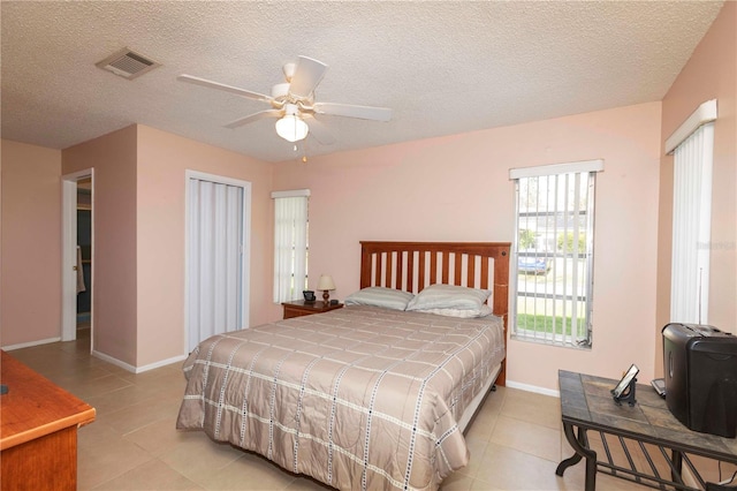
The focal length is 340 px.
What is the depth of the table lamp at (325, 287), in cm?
417.8
